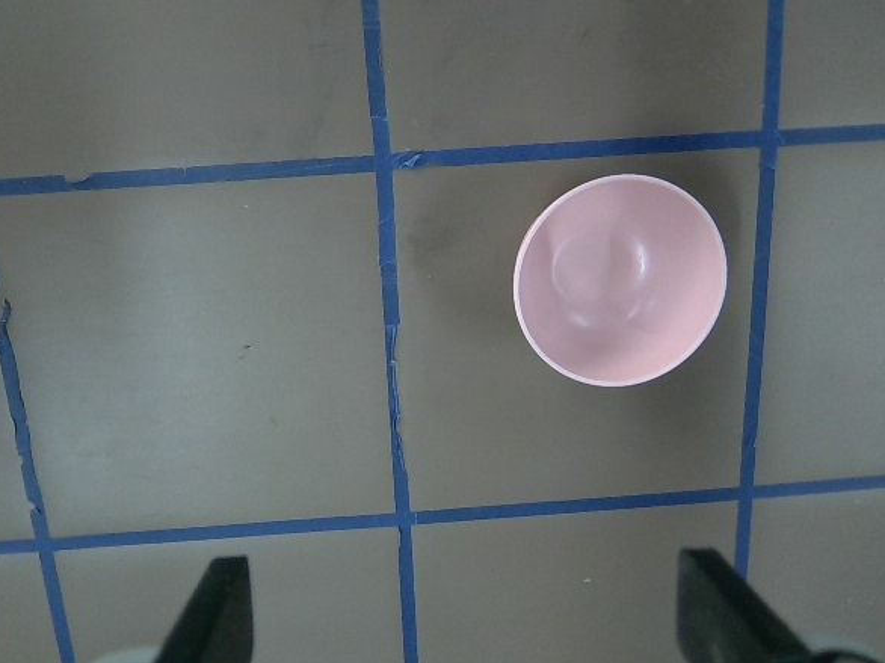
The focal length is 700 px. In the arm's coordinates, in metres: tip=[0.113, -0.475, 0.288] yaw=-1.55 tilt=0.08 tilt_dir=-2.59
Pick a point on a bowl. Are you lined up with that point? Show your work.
Bowl: at (619, 278)
Going straight down, the gripper lands at: (411, 329)
Gap right in the image ≈ 0.130 m
Gap up in the image ≈ 0.030 m
Image right, in the arm's axes = (cos(yaw), sin(yaw)) = (cos(-1.55), sin(-1.55)) = (0.021, -1.000)
Image up, in the arm's axes = (-sin(yaw), cos(yaw)) = (1.000, 0.021)
Move = gap right · image right + gap up · image up = 0.130 · (0.021, -1.000) + 0.030 · (1.000, 0.021) = (0.033, -0.129) m
New position = tip + move = (0.113, -0.475) + (0.033, -0.129) = (0.146, -0.604) m
Length of the move = √(0.033² + (-0.129)²) = 0.133 m
Lined up (within 0.02 m)? 0.133 ≥ 0.02, so no
